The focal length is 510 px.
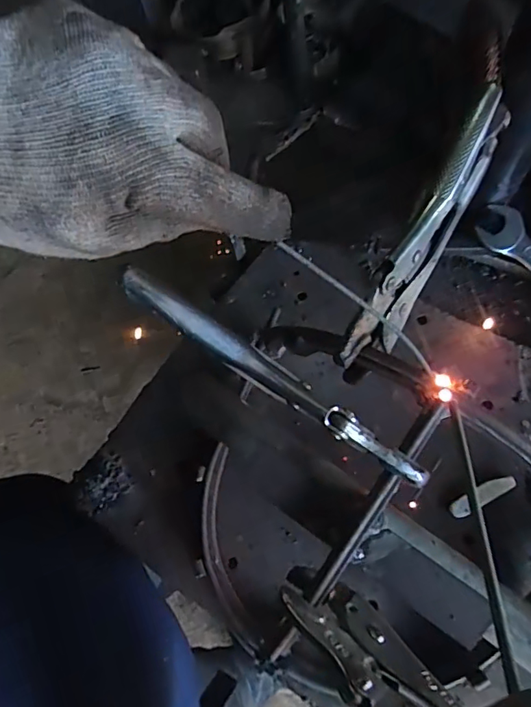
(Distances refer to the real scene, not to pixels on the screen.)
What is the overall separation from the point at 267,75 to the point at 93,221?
1.473 m

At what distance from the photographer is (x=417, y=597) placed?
10.20 inches

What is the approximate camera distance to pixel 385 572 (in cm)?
26.4

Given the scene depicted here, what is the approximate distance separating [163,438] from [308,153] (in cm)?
35.7

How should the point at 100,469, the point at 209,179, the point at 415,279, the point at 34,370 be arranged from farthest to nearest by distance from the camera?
the point at 34,370 → the point at 100,469 → the point at 415,279 → the point at 209,179

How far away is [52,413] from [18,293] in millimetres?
334

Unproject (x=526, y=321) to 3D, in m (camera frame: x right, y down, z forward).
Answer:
(0.211, -0.026, 0.416)

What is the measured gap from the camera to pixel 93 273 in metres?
1.317

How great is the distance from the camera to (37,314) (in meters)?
1.335

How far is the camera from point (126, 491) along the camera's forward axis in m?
0.380

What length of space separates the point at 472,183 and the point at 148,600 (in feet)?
1.068

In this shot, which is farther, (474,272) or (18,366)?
(18,366)

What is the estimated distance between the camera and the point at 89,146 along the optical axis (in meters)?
0.172

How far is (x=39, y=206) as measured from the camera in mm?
185

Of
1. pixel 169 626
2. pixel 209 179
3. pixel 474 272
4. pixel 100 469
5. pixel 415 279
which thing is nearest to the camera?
pixel 209 179

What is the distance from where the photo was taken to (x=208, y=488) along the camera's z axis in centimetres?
36.0

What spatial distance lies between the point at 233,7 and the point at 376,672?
1690 mm

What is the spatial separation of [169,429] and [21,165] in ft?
0.813

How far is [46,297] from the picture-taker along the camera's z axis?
1.338 metres

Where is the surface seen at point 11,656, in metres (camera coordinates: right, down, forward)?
(-0.113, 0.135, 0.229)

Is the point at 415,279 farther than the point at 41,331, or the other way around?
the point at 41,331

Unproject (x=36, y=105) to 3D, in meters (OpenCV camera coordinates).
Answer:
(-0.077, -0.083, 0.172)

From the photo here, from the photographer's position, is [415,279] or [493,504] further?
[493,504]
